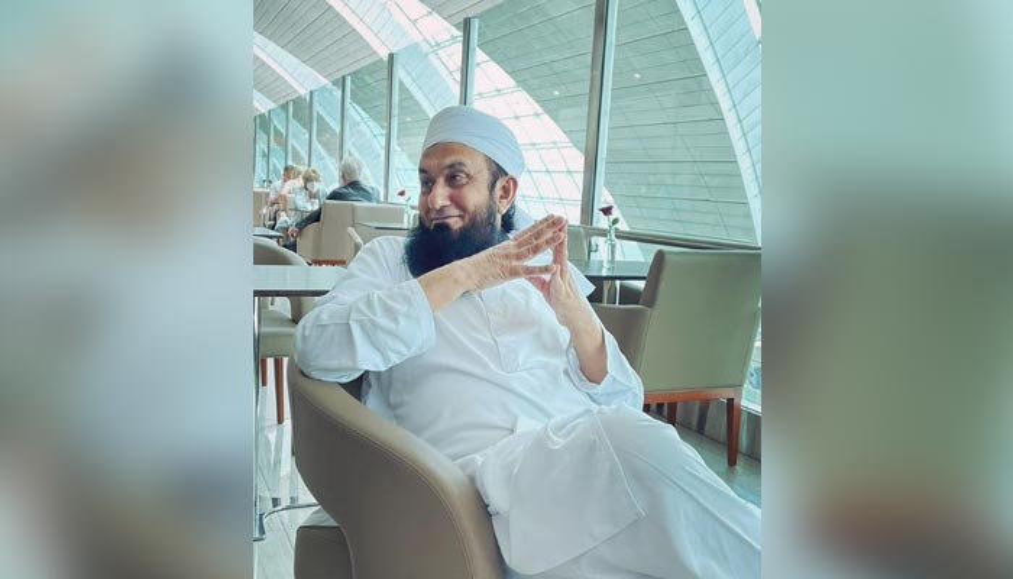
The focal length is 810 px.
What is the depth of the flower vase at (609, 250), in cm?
381.1
